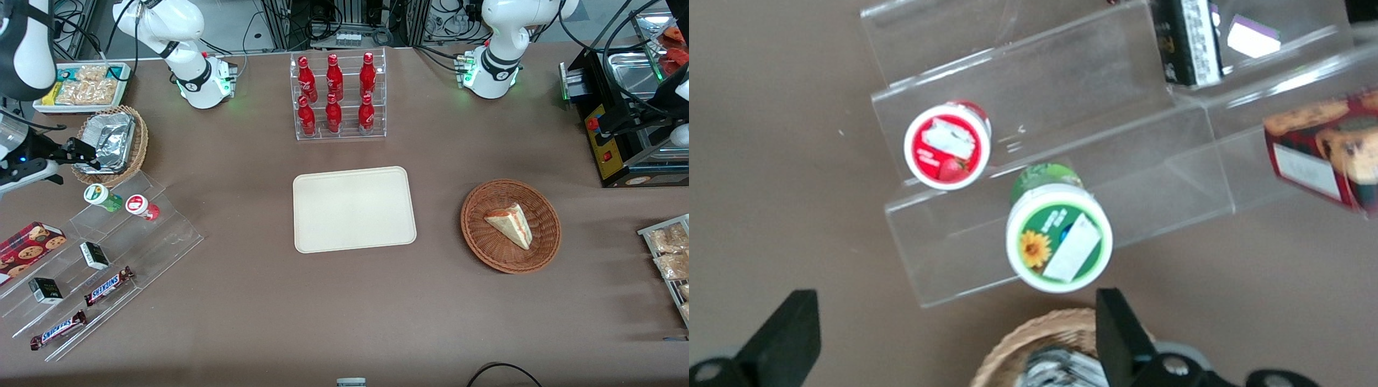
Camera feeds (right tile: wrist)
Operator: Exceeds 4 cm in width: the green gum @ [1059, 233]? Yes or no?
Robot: yes
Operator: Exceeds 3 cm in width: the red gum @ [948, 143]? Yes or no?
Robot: yes
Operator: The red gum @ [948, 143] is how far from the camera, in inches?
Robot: 12.0 in or so.
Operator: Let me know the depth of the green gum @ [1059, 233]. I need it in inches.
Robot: The green gum @ [1059, 233] sits about 9.6 in away.
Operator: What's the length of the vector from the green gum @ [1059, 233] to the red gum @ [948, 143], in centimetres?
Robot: Close to 9.7 cm.
